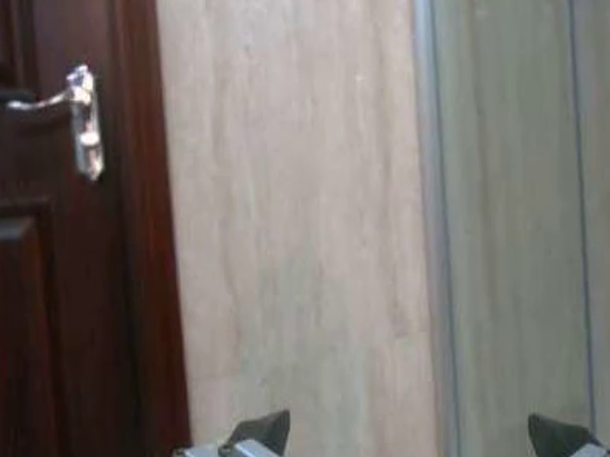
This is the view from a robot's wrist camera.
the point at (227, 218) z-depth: 91 cm.
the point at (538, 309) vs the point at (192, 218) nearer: The point at (538, 309).
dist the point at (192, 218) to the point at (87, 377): 27 cm.
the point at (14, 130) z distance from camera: 91 cm.
